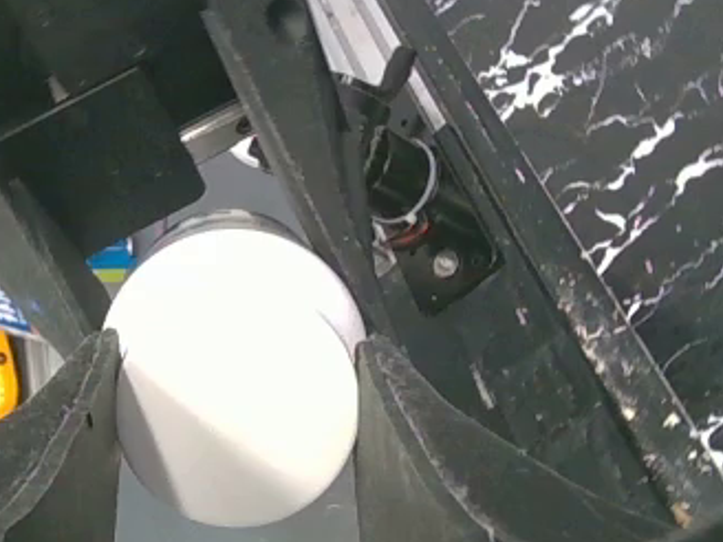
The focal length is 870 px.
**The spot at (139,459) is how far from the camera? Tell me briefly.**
Somewhere near 132 millimeters.

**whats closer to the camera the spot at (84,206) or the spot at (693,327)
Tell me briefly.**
That's the spot at (84,206).

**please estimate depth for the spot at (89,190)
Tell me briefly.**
Roughly 215 millimeters from the viewpoint.

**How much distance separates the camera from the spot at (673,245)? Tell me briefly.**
512 millimeters, roughly.

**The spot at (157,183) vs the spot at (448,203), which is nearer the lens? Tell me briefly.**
The spot at (157,183) is closer.

